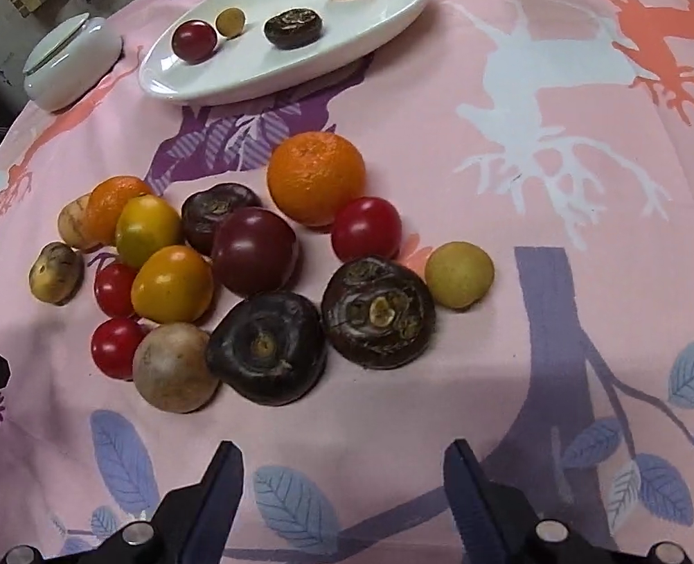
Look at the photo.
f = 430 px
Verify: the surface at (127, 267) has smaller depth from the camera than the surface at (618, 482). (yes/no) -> No
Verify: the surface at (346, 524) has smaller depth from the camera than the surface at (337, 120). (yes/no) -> Yes
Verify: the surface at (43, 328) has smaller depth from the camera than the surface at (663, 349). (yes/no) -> No
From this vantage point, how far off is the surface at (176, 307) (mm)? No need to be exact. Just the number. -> 183
